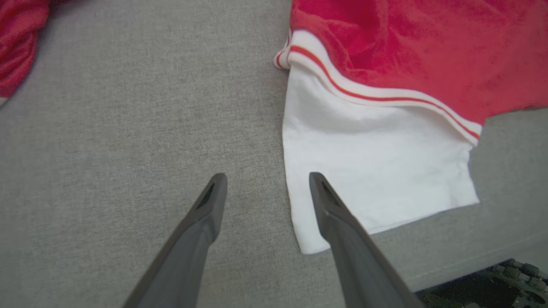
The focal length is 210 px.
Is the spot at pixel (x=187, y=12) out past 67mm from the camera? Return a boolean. True
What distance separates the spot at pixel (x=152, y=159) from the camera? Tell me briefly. Estimated at 136mm.
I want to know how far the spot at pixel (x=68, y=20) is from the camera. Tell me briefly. Somewhere near 157mm.
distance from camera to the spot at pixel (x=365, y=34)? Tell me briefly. About 141mm.
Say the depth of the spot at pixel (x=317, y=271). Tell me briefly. Looks like 139mm.
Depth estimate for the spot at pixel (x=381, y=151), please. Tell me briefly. Roughly 146mm from the viewpoint.
